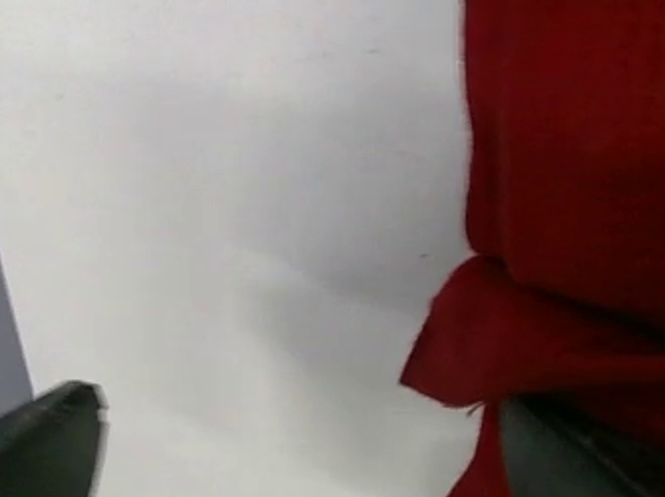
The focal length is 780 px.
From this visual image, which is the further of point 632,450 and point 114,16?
point 114,16

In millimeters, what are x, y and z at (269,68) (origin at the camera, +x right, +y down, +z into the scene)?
(-12, -35, 157)

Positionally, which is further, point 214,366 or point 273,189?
point 214,366

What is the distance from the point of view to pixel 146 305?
20.8 cm

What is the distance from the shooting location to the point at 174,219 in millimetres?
189

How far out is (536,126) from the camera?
0.384ft

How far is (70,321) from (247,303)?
3.09 inches

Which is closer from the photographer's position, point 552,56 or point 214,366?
point 552,56

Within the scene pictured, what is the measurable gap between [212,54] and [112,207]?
0.058m

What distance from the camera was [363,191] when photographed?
0.152 metres

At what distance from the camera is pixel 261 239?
17.3 cm

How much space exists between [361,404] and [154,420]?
81 millimetres

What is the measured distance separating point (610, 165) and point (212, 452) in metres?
0.142

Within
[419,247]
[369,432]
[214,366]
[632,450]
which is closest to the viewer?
[632,450]

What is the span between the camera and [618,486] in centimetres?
9.2

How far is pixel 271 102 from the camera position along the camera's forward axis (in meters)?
0.159

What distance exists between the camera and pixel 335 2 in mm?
142

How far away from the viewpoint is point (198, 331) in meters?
0.198

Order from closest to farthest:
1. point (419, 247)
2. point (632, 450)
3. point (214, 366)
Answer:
point (632, 450) → point (419, 247) → point (214, 366)

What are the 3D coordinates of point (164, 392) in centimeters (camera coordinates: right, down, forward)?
(-4.7, 4.1, 21.7)

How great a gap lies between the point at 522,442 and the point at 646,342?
1.18 inches

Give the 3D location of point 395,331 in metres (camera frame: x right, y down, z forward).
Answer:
(0.013, 0.017, 0.159)

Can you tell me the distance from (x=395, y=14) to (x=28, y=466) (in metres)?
0.095
